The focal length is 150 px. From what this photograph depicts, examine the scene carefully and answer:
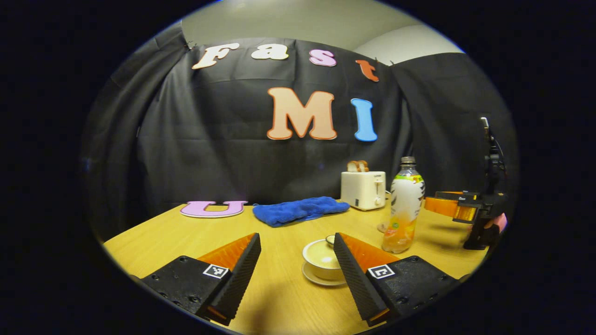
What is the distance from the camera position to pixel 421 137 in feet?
2.033

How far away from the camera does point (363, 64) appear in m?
0.804

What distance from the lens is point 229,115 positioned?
61.7 cm

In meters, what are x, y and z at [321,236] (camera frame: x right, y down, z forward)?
(0.058, 0.187, 0.327)

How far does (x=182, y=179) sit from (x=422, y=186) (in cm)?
84.5

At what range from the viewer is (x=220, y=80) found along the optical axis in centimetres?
59.0

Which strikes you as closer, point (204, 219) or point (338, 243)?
point (338, 243)

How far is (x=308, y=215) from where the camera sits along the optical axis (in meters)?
0.479

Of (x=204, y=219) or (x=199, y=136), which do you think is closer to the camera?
(x=204, y=219)

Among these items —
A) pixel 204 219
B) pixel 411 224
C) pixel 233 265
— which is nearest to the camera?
pixel 233 265

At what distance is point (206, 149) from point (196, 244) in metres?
0.510

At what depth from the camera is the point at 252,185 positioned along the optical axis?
667mm

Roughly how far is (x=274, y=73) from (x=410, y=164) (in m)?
0.831

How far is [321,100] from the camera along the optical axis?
0.734 meters

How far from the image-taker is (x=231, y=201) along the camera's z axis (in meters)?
0.642

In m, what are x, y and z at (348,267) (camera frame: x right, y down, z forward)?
(0.037, 0.083, 0.083)

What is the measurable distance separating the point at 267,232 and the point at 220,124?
57.5cm

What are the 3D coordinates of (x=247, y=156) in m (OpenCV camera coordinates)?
(-0.232, -0.067, 0.653)

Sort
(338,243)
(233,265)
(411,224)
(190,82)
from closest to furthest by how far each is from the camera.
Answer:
(233,265)
(338,243)
(411,224)
(190,82)

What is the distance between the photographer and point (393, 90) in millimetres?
743

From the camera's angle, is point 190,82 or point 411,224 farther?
point 190,82

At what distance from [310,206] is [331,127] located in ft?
1.598

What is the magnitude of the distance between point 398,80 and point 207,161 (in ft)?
4.351
